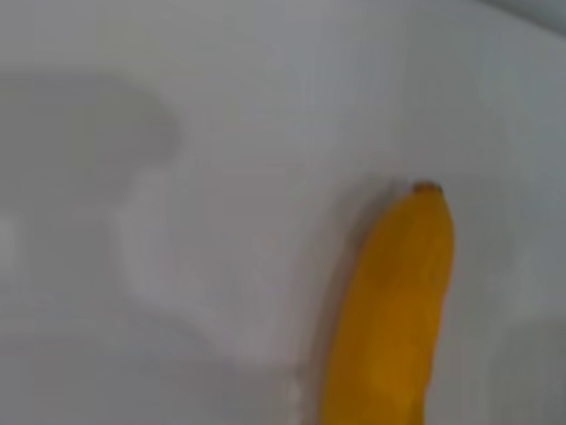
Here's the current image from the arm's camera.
Q1. Tell me the distance from the camera to the banana at 393,323.
A1. roughly 26.2 centimetres

Q2. If you stretched a string from the bench at 218,127 straight to point 110,398, how long would it be?
A2. roughly 12.4 centimetres

Q3. Find the distance between the bench at 218,127 and the camera.
A3. roughly 27.2 centimetres

Q4. Point 426,175 closer than point 272,141? (Y/N)
A4. N

Q5. How much distance separates the camera from point 174,419?
A5. roughly 23.9 centimetres

Q6. For this image, determine the depth of point 110,398.
A6. roughly 22.9 centimetres

Q7. Could you check which is nearer to the camera, point 111,364 or point 295,363?
A7. point 111,364

Q8. the depth at point 94,171?
A8. roughly 24.2 centimetres

